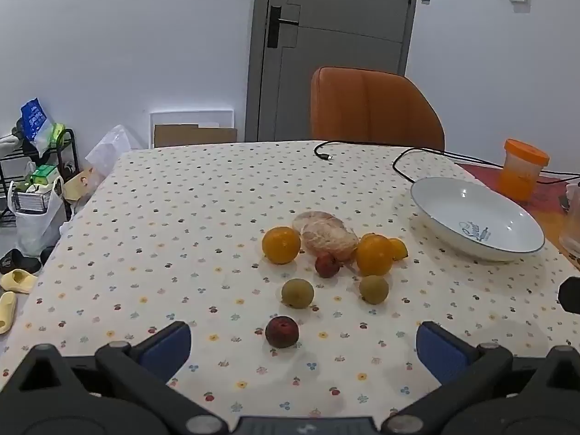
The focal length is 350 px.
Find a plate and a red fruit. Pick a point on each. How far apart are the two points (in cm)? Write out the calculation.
Plate: at (474, 219), depth: about 47.8 cm
Red fruit: at (282, 331), depth: about 25.5 cm
Difference across the image: about 29.2 cm
Depth difference = 47.8 - 25.5 = 22.3 cm
Total distance = sqrt(difference across the image^2 + depth difference^2) = sqrt(29.2^2 + 22.3^2) = 36.7 cm
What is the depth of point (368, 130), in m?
0.89
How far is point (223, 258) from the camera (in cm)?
35.0
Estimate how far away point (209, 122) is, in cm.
168.4
